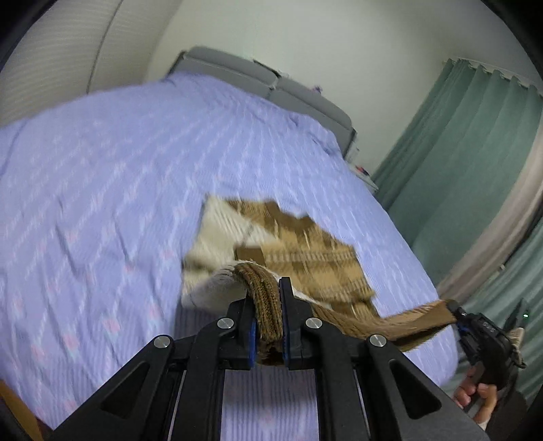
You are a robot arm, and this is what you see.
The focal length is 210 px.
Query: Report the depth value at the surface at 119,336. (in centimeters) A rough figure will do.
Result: About 17 cm
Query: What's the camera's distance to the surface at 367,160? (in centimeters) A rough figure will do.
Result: About 222 cm
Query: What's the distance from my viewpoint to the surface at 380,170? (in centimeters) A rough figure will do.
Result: About 216 cm
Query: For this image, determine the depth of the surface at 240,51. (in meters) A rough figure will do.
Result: About 1.46 m
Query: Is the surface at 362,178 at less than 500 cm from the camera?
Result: Yes
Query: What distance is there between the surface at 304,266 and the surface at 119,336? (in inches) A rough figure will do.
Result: About 12 in
